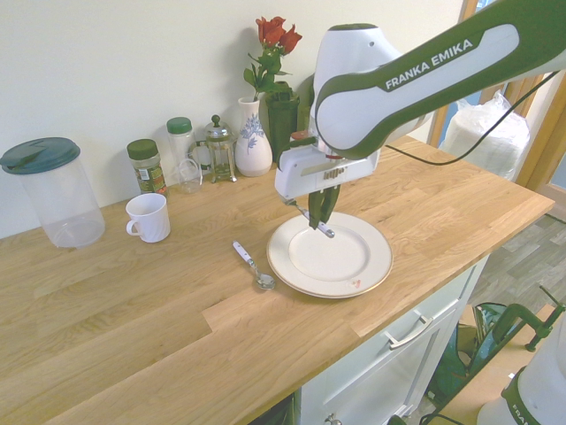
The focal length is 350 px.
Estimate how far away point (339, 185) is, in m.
0.63
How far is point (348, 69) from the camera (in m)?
0.46
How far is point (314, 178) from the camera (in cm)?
57.3
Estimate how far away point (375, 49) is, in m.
0.44
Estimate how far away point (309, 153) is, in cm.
54.5
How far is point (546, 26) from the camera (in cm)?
26.3
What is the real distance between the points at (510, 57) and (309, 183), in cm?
33.3
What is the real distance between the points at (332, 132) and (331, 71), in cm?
12.4
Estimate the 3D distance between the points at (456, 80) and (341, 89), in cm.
11.5
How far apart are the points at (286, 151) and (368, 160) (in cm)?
16.8
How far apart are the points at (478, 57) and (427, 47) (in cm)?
4.4
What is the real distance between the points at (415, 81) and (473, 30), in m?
0.06
